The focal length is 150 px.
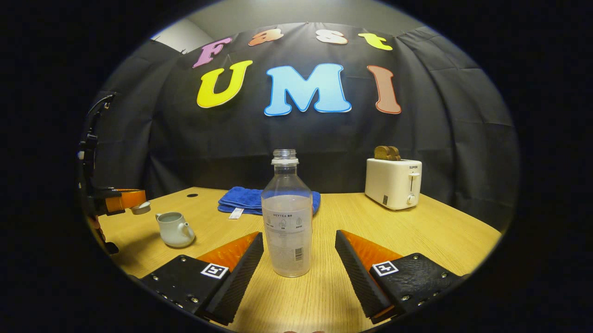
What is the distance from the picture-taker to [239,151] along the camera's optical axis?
0.603 m

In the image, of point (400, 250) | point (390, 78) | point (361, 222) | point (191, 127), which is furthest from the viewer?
point (191, 127)

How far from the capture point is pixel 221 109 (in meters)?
0.574

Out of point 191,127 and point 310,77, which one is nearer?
point 310,77

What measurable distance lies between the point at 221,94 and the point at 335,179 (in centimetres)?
69.4

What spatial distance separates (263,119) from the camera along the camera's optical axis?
564 millimetres

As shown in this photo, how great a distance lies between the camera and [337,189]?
592 mm

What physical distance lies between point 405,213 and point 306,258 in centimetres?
33.4

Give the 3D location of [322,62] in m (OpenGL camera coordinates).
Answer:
(0.108, 0.554, -0.492)

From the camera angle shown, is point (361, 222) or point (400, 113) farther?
point (400, 113)

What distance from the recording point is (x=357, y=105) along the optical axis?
1.664ft

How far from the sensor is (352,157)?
55.4 cm

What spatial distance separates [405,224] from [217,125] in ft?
2.663

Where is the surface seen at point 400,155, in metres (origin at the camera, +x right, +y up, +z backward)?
(0.438, 0.075, -0.522)

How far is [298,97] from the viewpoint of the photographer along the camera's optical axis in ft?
1.746

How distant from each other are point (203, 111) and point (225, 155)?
0.304 meters

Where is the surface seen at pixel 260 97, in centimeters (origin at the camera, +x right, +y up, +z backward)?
(-16.3, 35.6, -54.9)

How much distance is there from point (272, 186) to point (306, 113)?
0.484 metres

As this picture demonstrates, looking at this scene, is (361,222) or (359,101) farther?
(359,101)

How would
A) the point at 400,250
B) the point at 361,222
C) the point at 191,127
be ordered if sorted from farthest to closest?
the point at 191,127 → the point at 361,222 → the point at 400,250

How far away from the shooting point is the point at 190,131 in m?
0.602

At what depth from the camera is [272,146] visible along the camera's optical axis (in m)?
0.581

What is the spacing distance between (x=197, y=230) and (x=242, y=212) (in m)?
0.153
